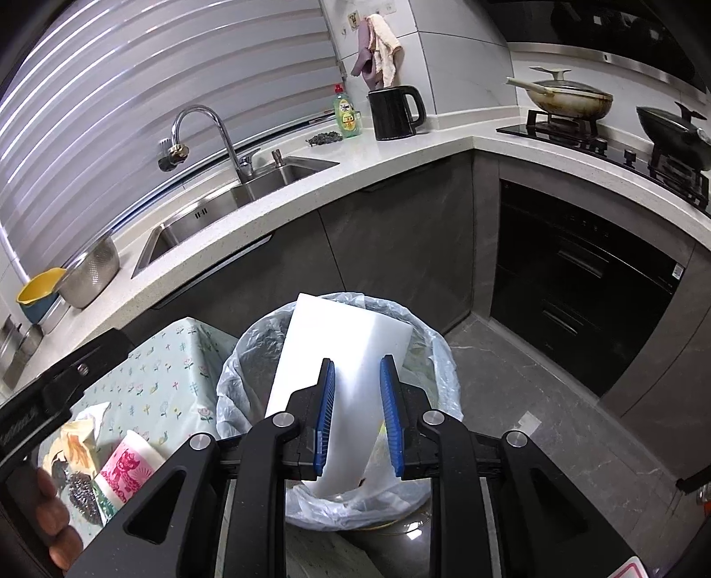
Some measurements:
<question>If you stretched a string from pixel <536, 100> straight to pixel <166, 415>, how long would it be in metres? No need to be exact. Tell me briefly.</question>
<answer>Just about 1.13 m.</answer>
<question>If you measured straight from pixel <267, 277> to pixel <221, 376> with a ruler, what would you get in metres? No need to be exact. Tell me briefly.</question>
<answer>Close to 0.31 m.</answer>
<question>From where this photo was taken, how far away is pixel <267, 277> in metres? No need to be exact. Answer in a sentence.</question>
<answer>The depth is 0.56 m.</answer>
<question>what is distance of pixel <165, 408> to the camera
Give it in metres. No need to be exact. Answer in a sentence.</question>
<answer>It's about 0.27 m away.</answer>
